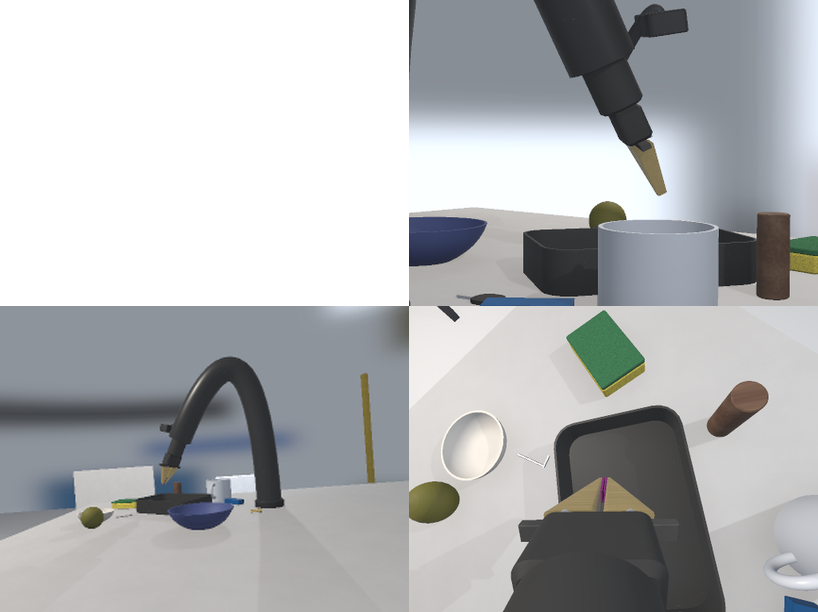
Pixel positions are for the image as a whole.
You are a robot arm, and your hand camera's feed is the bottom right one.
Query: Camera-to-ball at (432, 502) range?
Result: roughly 24.6 cm
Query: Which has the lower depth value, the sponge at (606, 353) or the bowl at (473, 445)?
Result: the sponge
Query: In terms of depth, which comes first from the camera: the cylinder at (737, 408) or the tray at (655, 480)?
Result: the cylinder
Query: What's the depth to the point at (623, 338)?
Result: roughly 26.1 cm
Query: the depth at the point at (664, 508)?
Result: roughly 23.5 cm
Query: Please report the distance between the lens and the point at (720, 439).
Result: roughly 24.0 cm
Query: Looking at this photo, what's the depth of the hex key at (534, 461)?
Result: roughly 27.8 cm
